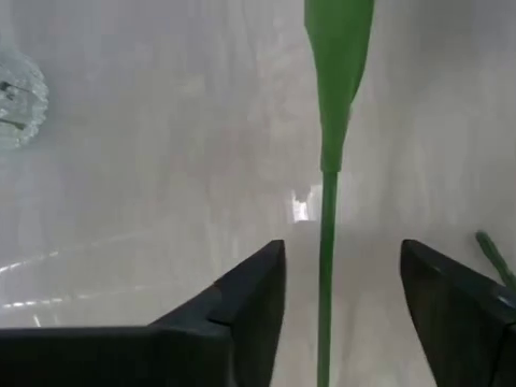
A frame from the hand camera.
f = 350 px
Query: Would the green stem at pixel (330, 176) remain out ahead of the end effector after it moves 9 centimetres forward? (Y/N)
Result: N
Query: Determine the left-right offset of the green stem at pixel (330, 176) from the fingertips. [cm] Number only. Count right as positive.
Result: -0.2
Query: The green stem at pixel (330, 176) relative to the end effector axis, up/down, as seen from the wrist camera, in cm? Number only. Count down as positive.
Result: -1.2
